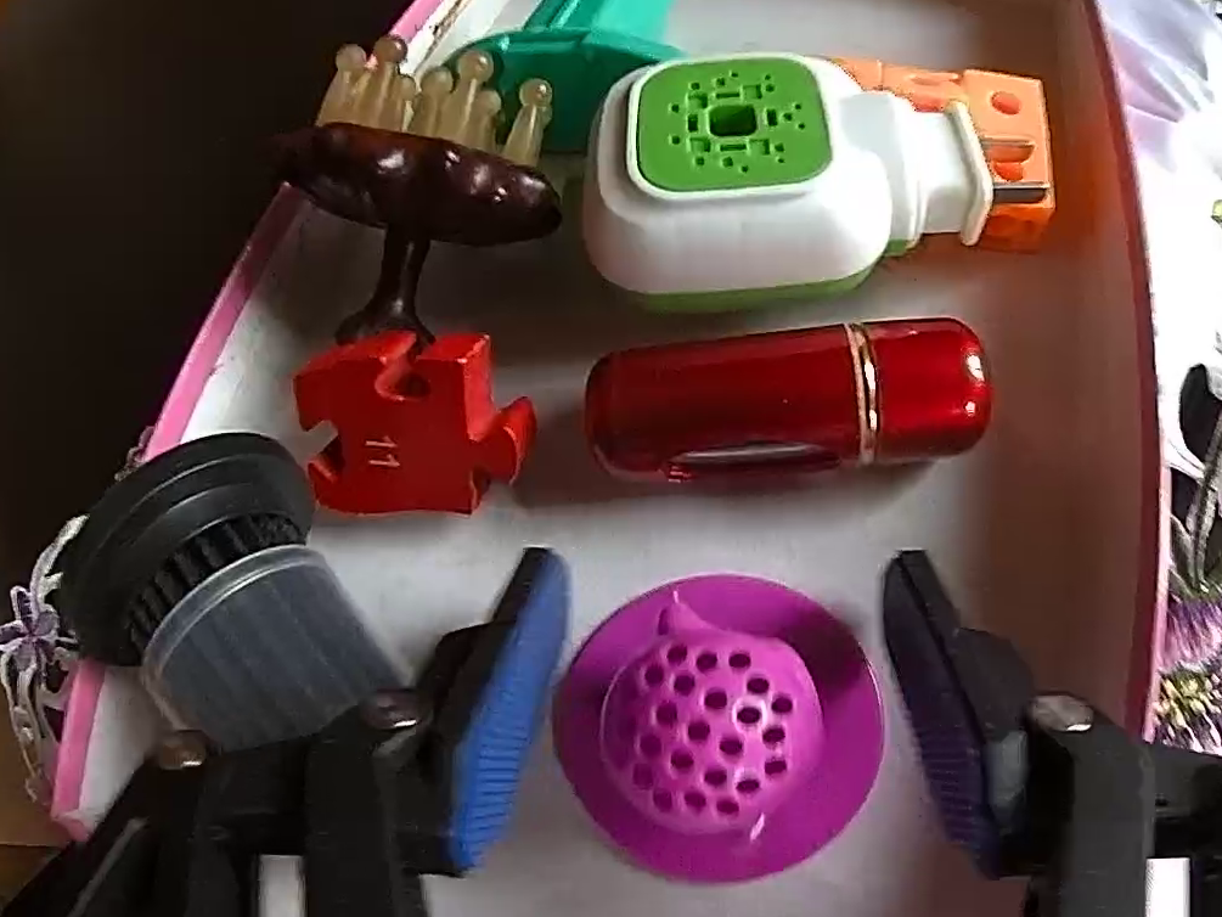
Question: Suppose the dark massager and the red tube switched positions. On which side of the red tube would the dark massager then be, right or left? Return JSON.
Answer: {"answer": "right"}

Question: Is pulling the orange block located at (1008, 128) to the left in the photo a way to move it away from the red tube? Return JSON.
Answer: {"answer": "no"}

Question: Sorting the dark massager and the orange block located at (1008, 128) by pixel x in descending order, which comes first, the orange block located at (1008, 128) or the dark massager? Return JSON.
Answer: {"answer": "the orange block"}

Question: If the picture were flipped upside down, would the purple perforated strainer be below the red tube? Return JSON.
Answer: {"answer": "no"}

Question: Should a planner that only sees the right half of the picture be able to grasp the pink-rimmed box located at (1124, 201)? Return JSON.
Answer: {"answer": "yes"}

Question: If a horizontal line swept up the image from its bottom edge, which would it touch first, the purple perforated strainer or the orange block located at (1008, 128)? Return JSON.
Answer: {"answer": "the purple perforated strainer"}

